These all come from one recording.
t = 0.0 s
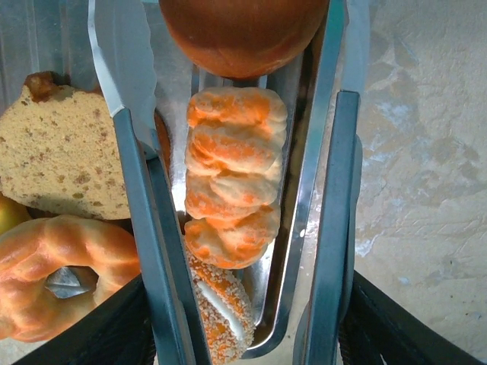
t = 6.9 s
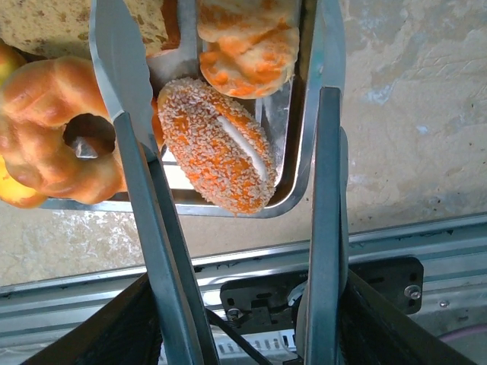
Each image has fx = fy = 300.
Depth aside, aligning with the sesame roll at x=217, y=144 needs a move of 2.0 centimetres left and 0.6 centimetres up.
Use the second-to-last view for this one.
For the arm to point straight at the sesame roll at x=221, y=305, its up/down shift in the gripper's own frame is 8.7 centimetres down.
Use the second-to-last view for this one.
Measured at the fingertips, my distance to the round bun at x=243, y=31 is 11.8 centimetres.
